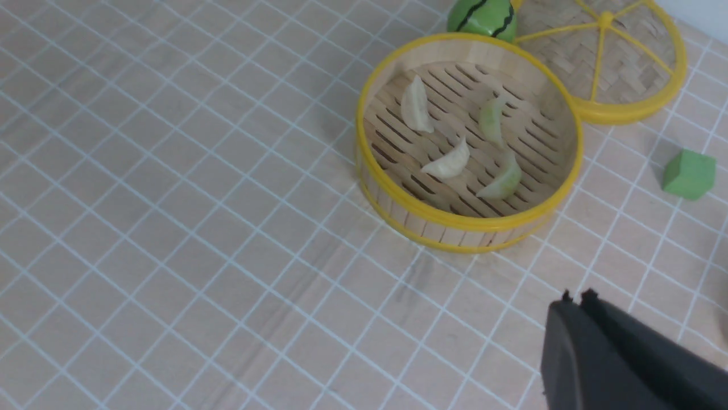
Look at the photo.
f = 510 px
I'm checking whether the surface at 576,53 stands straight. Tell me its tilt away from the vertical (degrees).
80
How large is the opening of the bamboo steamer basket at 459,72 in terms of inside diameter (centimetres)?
21.0
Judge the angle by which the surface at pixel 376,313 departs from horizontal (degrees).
0
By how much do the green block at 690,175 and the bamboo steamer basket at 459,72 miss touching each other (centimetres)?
11.0
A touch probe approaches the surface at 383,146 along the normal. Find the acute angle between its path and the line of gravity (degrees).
10
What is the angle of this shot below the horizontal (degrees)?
64
